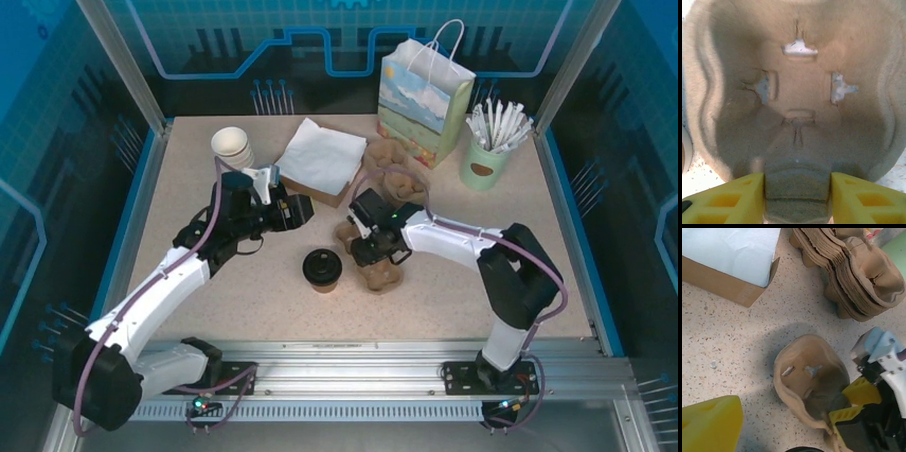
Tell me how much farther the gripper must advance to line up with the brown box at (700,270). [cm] 17.9
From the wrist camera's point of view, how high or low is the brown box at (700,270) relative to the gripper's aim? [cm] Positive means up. 1.1
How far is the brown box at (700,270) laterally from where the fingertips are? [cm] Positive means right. -13.9
